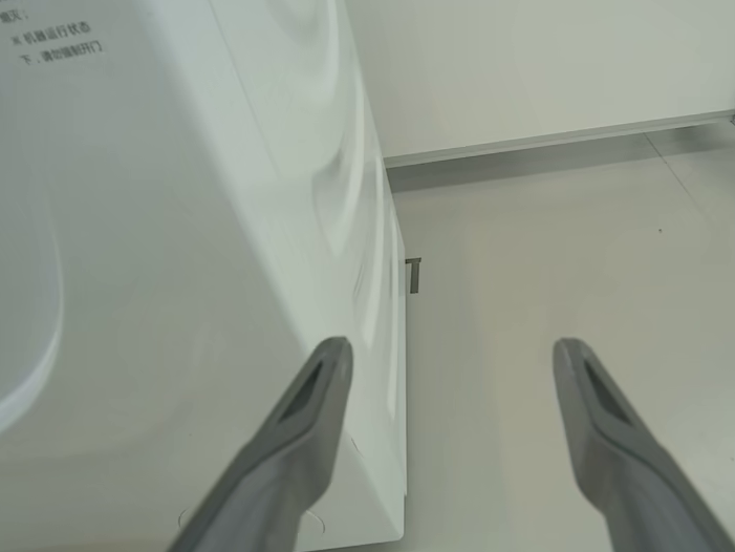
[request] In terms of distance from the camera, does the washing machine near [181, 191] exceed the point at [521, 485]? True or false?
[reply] false
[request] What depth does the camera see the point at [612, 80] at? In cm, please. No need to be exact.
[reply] From the viewpoint of this photo, the point at [612, 80] is 75 cm away.
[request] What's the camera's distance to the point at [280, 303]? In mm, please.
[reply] Relative to the camera, the point at [280, 303] sits at a depth of 244 mm.
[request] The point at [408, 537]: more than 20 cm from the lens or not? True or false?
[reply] true
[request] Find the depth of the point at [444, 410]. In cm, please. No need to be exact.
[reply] From the viewpoint of this photo, the point at [444, 410] is 53 cm away.
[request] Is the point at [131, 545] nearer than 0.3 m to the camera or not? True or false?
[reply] false
